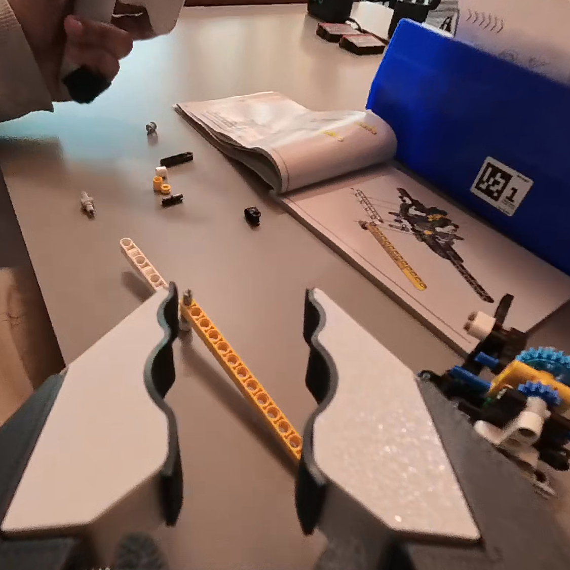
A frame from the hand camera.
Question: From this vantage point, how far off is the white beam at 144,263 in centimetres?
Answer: 24.0

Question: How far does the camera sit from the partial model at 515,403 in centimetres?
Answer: 15.8

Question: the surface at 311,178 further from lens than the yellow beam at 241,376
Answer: yes

